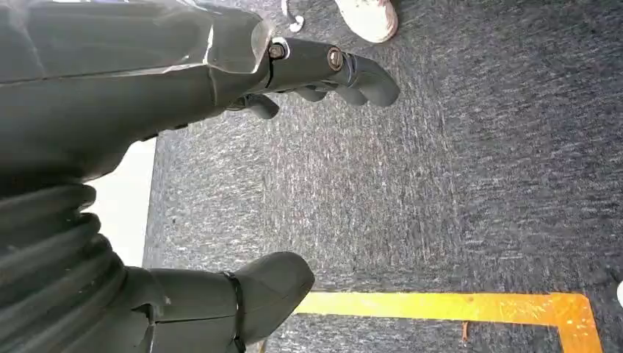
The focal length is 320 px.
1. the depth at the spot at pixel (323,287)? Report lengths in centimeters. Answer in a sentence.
The depth is 69.3 centimeters.
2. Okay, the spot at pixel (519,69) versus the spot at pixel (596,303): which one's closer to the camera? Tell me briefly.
Closer: the spot at pixel (596,303)
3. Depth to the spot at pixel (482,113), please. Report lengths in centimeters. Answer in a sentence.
The depth is 57.0 centimeters.
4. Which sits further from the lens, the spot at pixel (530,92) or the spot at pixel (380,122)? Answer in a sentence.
The spot at pixel (380,122) is more distant.
